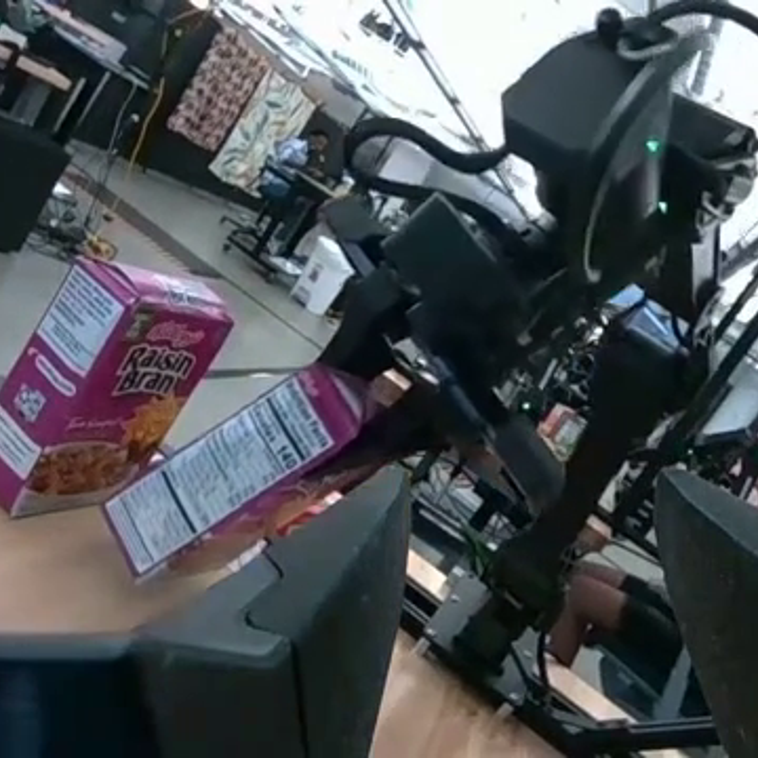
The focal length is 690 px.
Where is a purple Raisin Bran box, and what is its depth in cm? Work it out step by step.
Position in the image: (112, 365)
Edges: (23, 514), (164, 277)
Span in pixels = √((164 − 23)² + (514 − 277)²) = 276 px
True span ≈ 13.0 cm
Distance from the camera = focal length × true span ÷ span in pixels = 690 × 13.0 ÷ 276 = 32.5 cm
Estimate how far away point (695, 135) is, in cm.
33.5
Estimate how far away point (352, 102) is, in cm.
491.2
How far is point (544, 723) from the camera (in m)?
0.71
